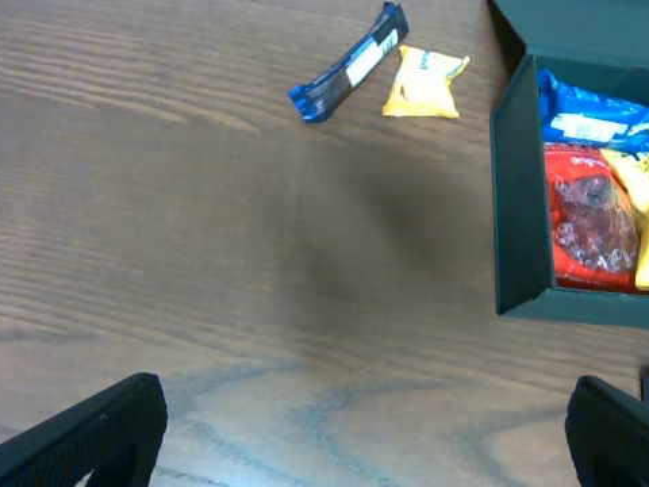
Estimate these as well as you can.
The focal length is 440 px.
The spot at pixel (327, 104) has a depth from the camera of 0.366 m.
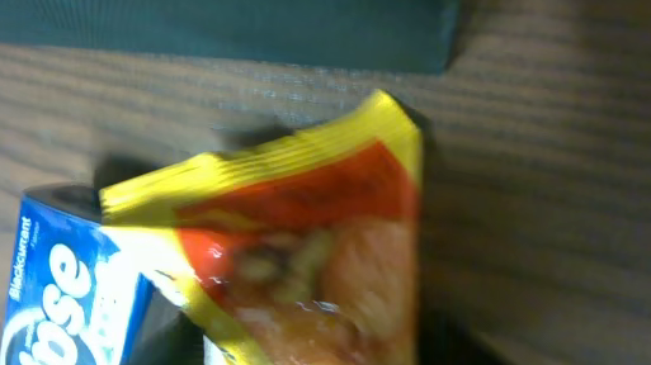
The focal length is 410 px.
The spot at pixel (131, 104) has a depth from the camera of 0.111 m.
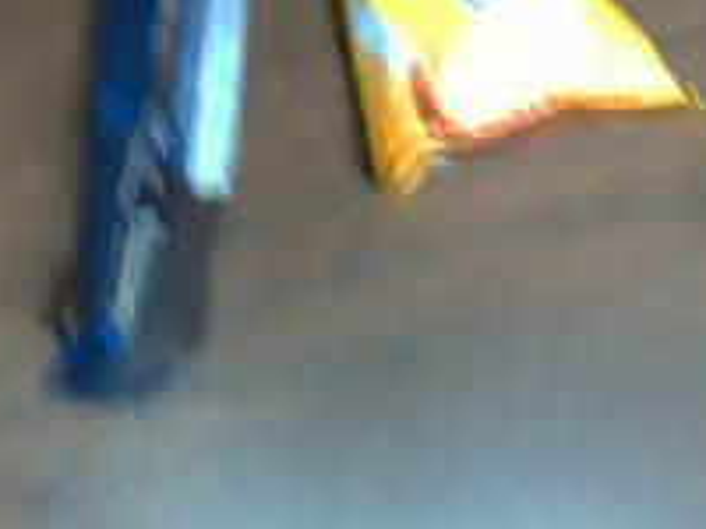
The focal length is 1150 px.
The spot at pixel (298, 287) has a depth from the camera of 0.253 m.
